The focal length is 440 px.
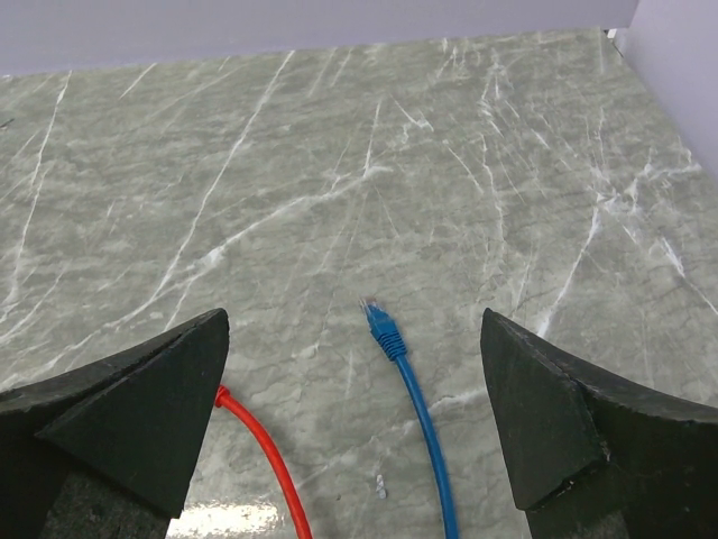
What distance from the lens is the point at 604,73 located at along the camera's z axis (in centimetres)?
41.1

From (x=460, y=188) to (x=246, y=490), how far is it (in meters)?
0.245

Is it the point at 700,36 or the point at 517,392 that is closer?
the point at 517,392

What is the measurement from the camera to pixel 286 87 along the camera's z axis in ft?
1.403

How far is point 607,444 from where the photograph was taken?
68 mm

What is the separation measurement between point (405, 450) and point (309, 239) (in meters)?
0.156

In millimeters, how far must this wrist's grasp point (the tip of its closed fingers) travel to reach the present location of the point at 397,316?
129

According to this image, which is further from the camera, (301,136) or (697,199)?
(301,136)

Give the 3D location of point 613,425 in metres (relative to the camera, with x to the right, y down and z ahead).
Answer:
(0.038, 0.024, 0.067)

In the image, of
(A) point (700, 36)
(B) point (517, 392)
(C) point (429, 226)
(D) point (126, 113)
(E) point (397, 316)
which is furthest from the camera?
(D) point (126, 113)

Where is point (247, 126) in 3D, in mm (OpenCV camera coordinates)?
(-108, -126, 396)

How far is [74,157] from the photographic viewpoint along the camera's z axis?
38.5cm

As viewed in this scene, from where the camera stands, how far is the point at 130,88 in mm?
444

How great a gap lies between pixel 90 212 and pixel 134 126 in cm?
10.7

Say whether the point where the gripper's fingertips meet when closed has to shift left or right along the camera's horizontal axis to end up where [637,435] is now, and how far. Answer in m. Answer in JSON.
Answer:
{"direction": "right", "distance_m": 0.043}

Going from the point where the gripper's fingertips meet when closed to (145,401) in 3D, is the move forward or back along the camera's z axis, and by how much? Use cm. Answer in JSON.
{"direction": "back", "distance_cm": 5.4}

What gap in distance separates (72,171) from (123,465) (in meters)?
0.373

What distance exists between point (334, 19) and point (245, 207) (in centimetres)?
24.2

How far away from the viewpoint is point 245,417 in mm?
228

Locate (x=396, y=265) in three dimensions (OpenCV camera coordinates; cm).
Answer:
(2.0, -0.1, 29.7)

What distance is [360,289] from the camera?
28.8 cm

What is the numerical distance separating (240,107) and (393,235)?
0.213m

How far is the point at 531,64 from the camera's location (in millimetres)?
427

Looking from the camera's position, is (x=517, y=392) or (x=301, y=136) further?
(x=301, y=136)

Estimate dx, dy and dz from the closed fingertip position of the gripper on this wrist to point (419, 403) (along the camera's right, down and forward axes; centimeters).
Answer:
(3.3, 5.4, 8.6)

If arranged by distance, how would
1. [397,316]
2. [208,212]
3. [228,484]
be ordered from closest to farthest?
[228,484] → [397,316] → [208,212]

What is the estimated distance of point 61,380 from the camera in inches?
3.43
